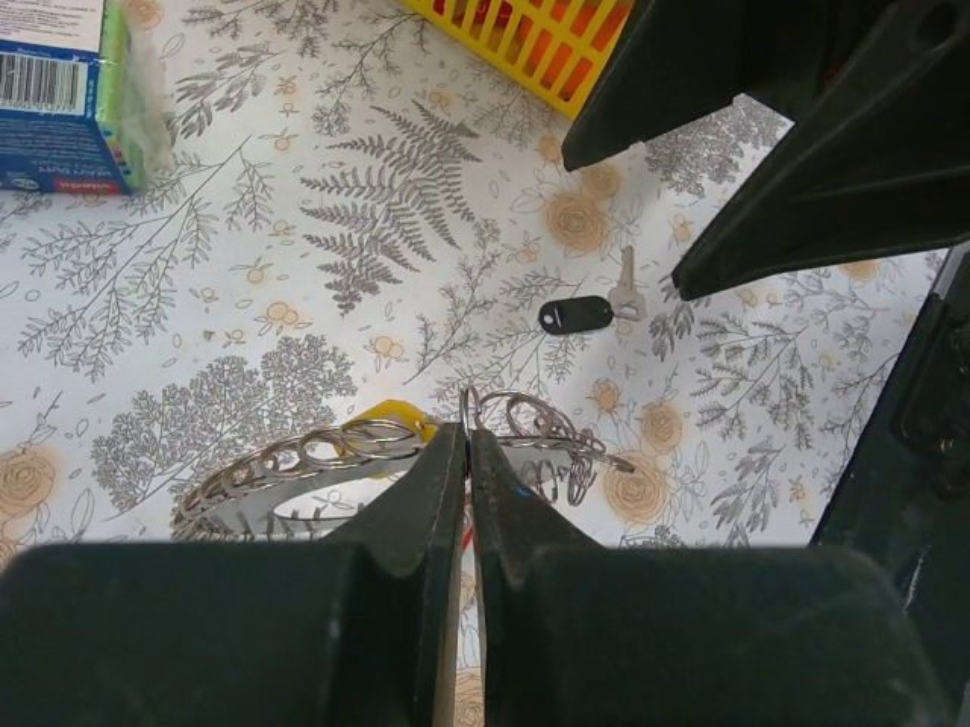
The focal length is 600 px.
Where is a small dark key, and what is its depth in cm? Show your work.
Pixel: (567, 317)
Edges: (539, 320), (613, 311)
Size in the image = √((613 - 539)² + (320 - 311)²) = 75 px
Real size ≈ 4.8 cm
Depth = focal length · real size / size in the image = 600 · 4.8 / 75 = 38.4 cm
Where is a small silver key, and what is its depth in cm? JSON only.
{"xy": [628, 303], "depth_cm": 37.7}
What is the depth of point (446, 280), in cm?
35.2
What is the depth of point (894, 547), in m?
0.369
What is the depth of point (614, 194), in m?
0.401
